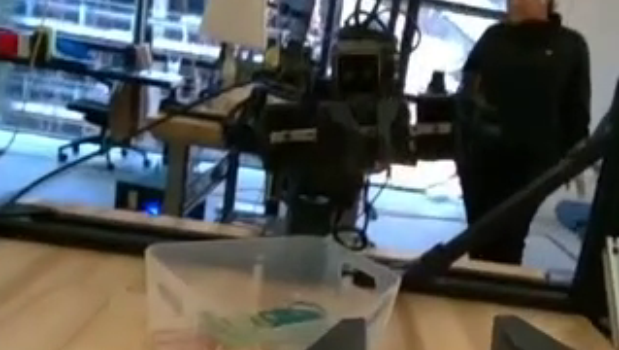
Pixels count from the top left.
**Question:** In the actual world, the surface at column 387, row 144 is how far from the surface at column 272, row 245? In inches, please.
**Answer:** 7.3 inches

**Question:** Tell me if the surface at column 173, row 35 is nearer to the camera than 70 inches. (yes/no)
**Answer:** no

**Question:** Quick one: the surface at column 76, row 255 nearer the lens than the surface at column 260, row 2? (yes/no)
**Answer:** yes

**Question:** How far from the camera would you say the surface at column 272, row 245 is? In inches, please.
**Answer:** 26.8 inches

